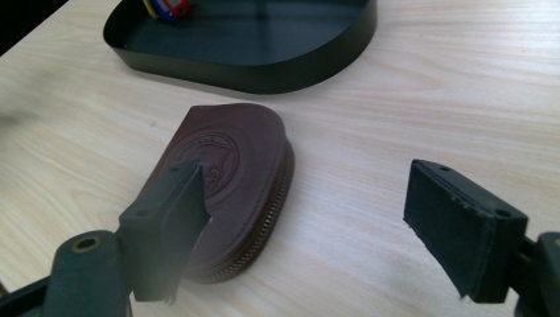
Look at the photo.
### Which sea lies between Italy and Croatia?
The Adriatic Sea

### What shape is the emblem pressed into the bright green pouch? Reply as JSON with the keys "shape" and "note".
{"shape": "round", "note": "The pouch is dark brown, not bright green."}

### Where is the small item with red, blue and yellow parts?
In the dark tray

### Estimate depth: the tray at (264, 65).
19.6 centimeters

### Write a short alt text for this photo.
A dark brown zippered pouch lies on a light wood surface between two black gripper fingers, with a dark tray behind it.

